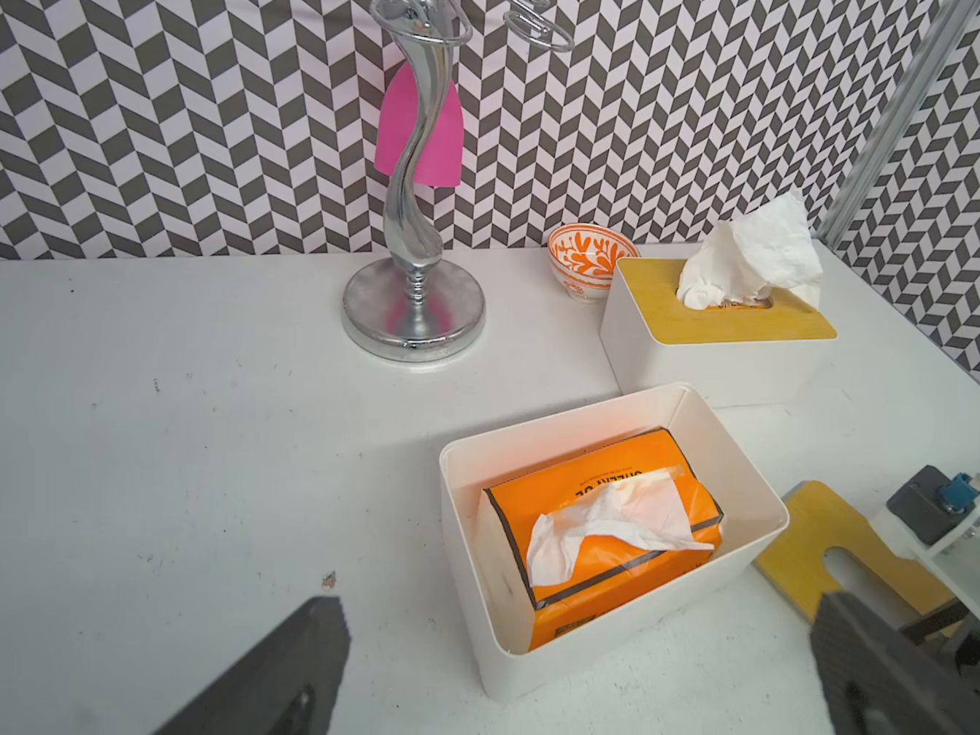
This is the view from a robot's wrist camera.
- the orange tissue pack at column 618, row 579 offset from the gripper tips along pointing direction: 5.8 in
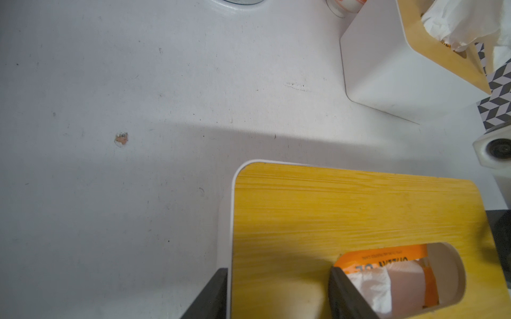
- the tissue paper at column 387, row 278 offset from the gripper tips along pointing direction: 0.5 in
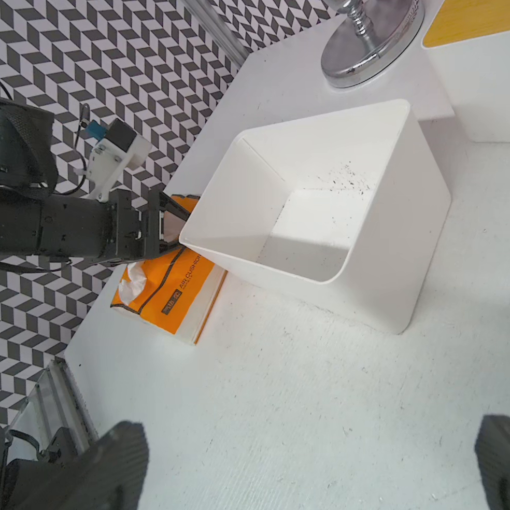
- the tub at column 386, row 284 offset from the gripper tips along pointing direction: 4.8 in
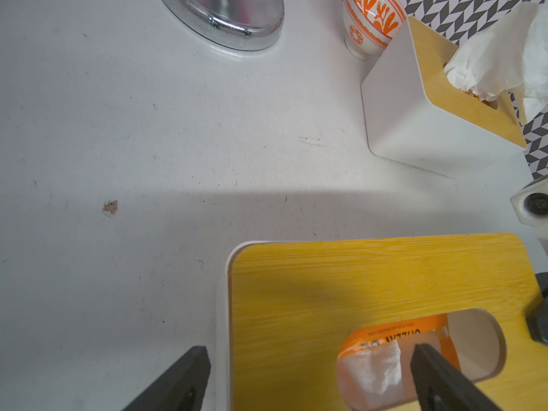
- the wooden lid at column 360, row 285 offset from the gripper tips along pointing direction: 1.6 in
